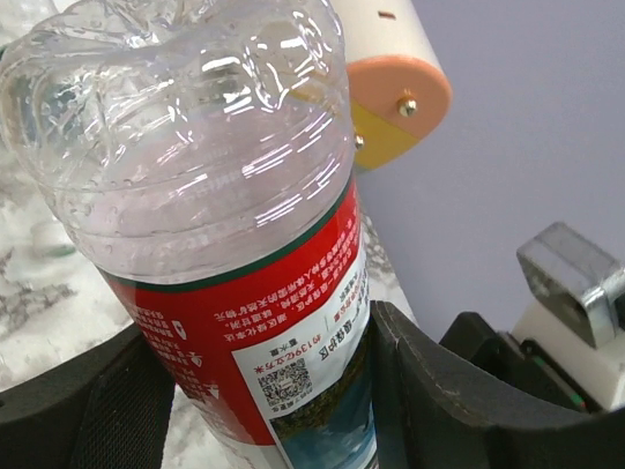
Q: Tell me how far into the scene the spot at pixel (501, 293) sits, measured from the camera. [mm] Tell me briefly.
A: Estimated at 813mm.
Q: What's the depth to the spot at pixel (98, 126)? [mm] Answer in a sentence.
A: It's 77mm away.
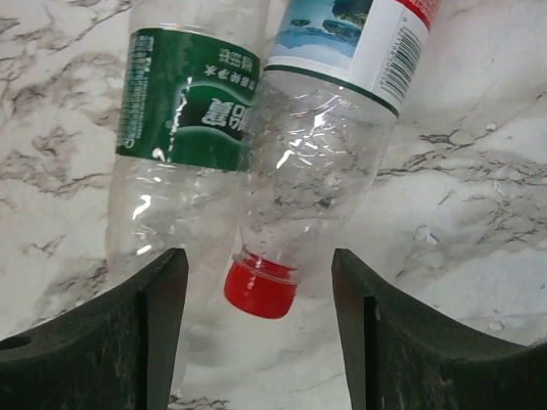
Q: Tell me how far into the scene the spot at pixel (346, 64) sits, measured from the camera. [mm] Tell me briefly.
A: Estimated at 166mm.
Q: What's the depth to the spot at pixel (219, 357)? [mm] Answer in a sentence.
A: It's 244mm away.
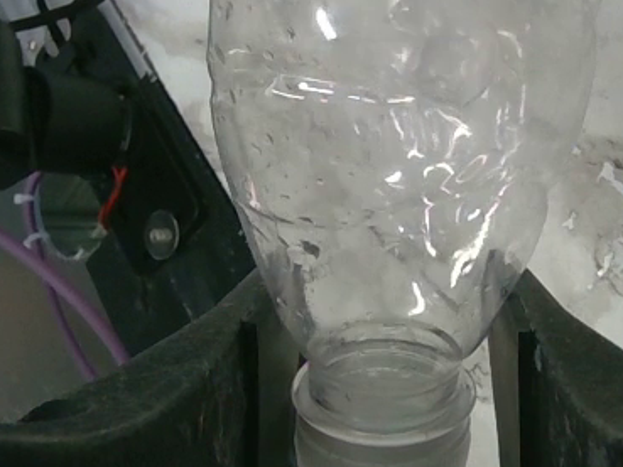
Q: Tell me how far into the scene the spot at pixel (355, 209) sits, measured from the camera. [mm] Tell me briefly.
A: Estimated at 94mm.
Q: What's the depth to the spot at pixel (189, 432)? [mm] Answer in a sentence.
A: It's 71mm away.
